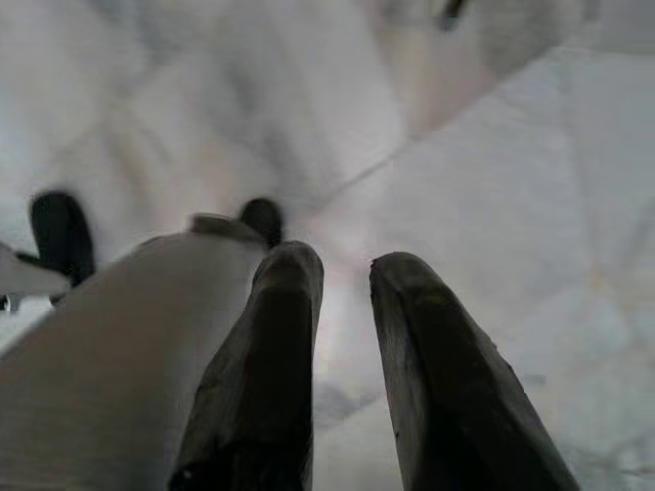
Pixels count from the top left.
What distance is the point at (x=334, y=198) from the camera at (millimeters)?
628 millimeters
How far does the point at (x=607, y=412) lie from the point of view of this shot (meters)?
0.818 meters
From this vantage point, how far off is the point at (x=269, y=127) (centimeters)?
60.4 centimeters
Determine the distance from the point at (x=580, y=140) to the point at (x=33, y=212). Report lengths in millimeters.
822 millimeters
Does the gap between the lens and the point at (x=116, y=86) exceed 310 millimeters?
yes
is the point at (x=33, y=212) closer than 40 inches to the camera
yes
